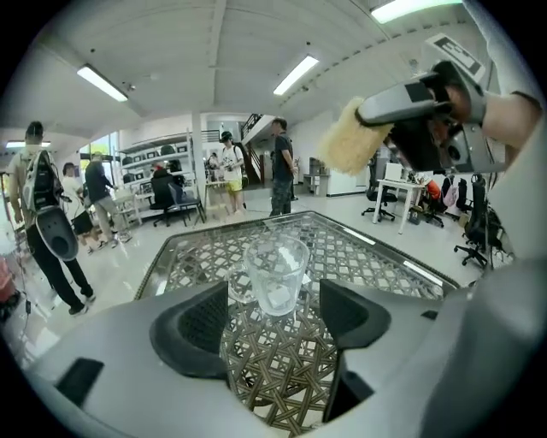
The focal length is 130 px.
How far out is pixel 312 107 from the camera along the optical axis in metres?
2.954

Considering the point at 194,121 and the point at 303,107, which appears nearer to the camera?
the point at 194,121

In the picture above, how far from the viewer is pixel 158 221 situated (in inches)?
81.88

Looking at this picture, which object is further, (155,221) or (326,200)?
(326,200)

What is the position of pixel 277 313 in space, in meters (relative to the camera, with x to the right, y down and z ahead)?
(0.005, 0.146, 0.173)

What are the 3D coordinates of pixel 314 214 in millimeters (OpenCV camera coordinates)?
(182, -21, 567)

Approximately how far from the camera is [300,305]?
193 mm

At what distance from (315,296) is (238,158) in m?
2.401

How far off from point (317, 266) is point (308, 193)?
4350mm

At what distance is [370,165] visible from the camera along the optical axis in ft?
6.550

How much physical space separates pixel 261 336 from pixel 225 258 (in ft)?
0.680

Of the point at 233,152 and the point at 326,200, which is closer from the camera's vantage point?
the point at 233,152

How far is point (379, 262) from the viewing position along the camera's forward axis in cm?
26.2

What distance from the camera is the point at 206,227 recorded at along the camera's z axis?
200.0cm

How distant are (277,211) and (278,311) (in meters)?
1.628

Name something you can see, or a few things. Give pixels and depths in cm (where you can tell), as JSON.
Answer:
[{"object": "cup", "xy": [276, 272]}, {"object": "scrubber", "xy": [347, 139], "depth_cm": 10.3}]

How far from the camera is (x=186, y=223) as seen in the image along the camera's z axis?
215.2 centimetres

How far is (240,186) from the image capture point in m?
2.411
